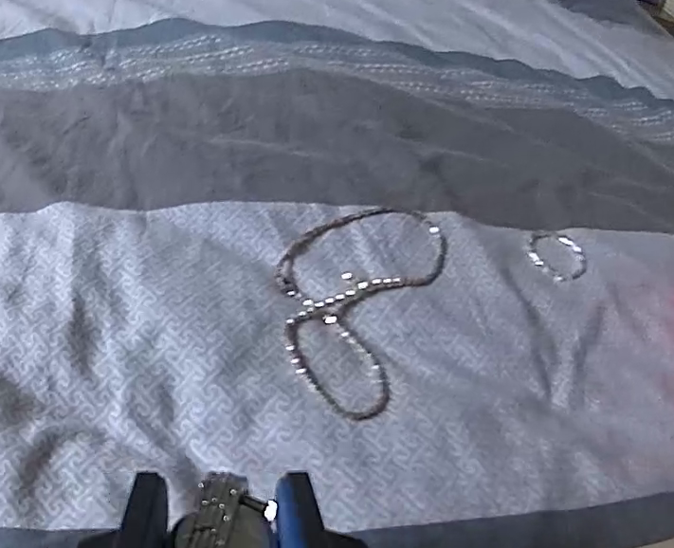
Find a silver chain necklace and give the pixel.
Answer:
(340, 304)

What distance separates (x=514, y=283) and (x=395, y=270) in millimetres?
71

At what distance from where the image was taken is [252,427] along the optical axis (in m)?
0.22

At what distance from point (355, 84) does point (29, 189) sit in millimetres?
252

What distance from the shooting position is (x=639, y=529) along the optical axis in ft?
0.74

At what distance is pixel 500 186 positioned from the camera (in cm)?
37.8

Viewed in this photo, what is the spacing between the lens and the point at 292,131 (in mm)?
372

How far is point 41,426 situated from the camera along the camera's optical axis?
0.20 metres

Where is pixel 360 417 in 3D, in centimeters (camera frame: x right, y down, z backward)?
(1.1, 5.8, -23.4)

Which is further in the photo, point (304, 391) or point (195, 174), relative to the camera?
point (195, 174)

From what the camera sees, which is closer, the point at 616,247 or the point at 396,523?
the point at 396,523

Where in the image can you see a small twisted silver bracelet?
(556, 252)

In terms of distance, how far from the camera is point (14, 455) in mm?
190

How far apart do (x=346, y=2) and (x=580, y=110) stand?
0.27m

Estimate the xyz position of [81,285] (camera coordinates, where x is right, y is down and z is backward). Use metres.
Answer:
(-0.119, 0.004, -0.253)

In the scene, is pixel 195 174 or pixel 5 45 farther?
pixel 5 45

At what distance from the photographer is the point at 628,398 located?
27.9 cm

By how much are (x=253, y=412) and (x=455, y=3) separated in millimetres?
626

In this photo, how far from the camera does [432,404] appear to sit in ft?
0.81
